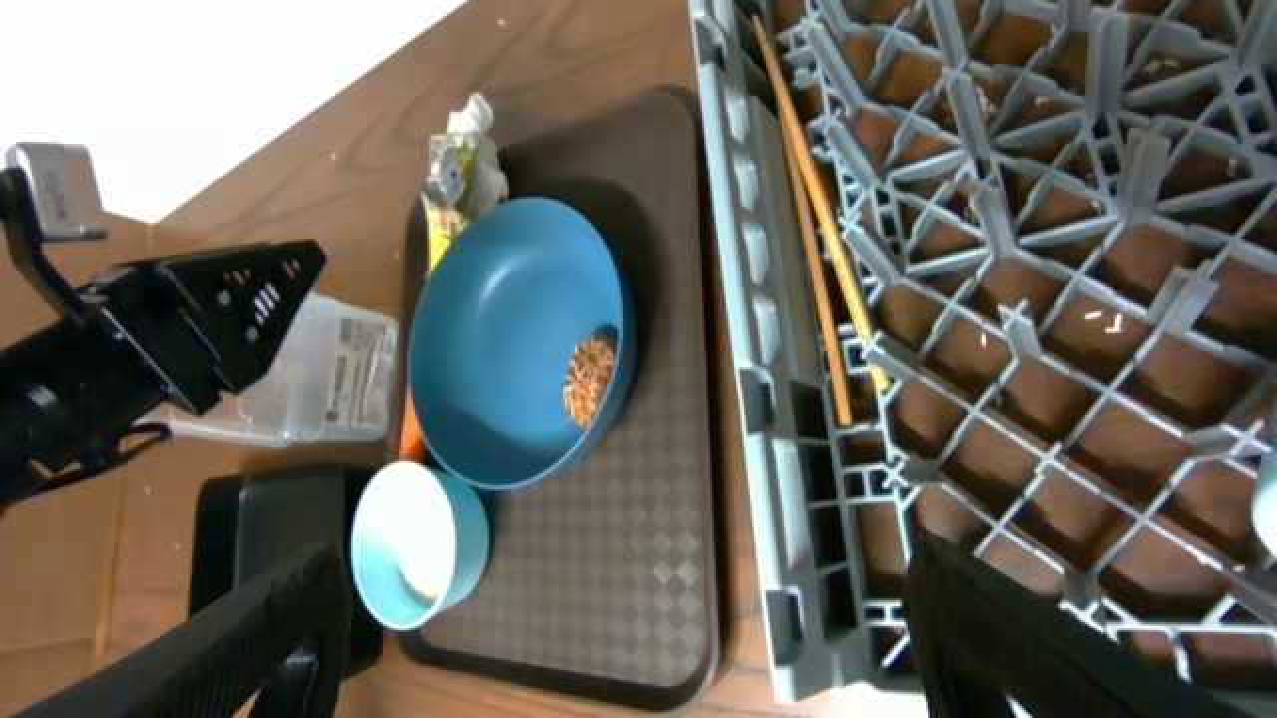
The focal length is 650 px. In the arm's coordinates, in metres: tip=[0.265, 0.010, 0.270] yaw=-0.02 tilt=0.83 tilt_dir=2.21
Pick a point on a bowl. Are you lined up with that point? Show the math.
Bowl: pixel (525, 292)
Spot straight below the gripper: (947, 519)
Error right in the image ≈ -0.284 m
Error up in the image ≈ 0.163 m
Image right, in the arm's axes = (cos(yaw), sin(yaw)) = (cos(-0.02), sin(-0.02)) = (1.000, -0.020)
Image up, in the arm's axes = (-sin(yaw), cos(yaw)) = (0.020, 1.000)
Move = error right × image right + error up × image up = -0.284 × (1.000, -0.020) + 0.163 × (0.020, 1.000) = (-0.281, 0.169) m
Target = tip + move = (0.265, 0.010) + (-0.281, 0.169) = (-0.016, 0.179) m
Length of the move = √((-0.281)² + 0.169²) = 0.328 m
Lined up (within 0.02 m)? 0.328 ≥ 0.02, so no
